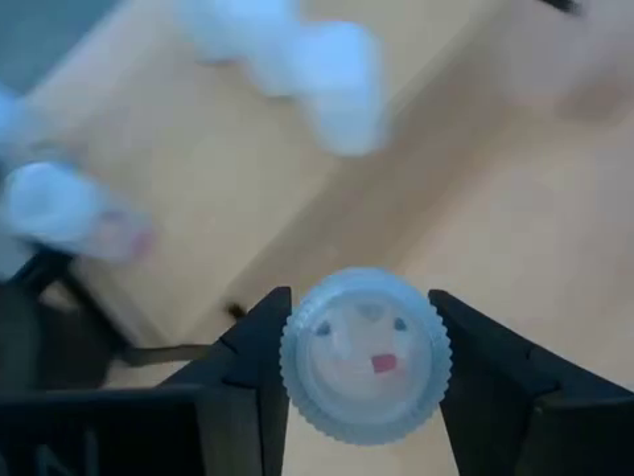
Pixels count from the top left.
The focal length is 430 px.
What depth would a depth sensor at the camera report for the white-capped medicine bottle near <363, 356>?
[A] 6.8 inches
[B] 4.8 inches
[C] 3.3 inches
[D] 9.7 inches
C
Which is farther from the spot the photo was taken from, point <419, 158> or point <219, 269>?
[A] point <419, 158>
[B] point <219, 269>
A
Tell me how far into the scene point <316, 101> sits, measured from the camera.
[A] 12.4 inches
[B] 21.9 inches
[C] 38.8 inches
[D] 7.0 inches
D
What is the distance between the camera and point <477, 279>?
[A] 30.8 inches
[B] 13.1 inches
[C] 20.1 inches
B
